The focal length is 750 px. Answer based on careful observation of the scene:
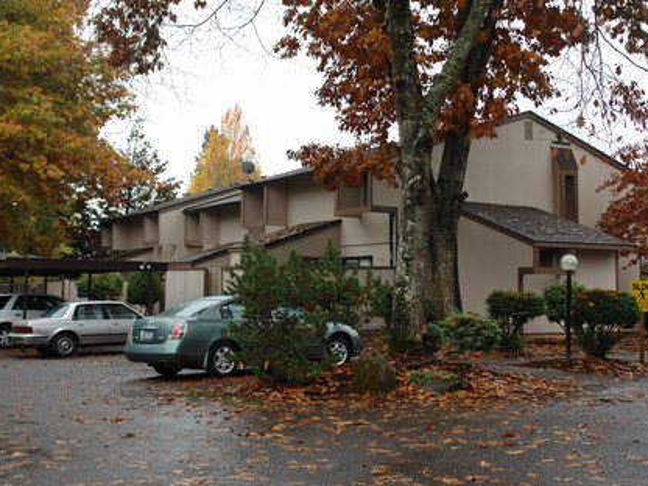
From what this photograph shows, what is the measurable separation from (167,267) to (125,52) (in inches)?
484

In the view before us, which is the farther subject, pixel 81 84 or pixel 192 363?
pixel 81 84

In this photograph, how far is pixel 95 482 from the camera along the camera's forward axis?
6.22 meters

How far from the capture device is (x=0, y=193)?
2707cm

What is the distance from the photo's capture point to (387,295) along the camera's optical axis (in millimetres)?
19683

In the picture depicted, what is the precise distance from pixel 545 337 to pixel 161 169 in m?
40.7

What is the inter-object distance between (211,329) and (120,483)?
7.66 m

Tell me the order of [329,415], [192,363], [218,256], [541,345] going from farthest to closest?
[218,256] → [541,345] → [192,363] → [329,415]

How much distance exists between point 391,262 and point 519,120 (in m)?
7.63

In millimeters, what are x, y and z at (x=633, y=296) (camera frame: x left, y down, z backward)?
(-7054, 1226, -16747)

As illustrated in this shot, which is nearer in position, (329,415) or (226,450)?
(226,450)

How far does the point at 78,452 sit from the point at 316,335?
471 cm

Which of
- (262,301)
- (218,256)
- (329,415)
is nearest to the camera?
(329,415)

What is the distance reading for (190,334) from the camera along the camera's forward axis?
13591 millimetres

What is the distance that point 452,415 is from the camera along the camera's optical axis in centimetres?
949

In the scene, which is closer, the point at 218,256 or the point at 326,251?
the point at 326,251

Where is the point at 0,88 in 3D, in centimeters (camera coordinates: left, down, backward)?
(1134, -545, -2668)

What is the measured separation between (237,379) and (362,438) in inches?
238

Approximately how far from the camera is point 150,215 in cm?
3864

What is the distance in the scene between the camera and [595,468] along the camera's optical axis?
647 centimetres

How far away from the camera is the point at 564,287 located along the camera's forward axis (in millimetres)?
18940

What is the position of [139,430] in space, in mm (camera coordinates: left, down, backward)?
(2127, 2167, -8701)

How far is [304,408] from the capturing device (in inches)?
401
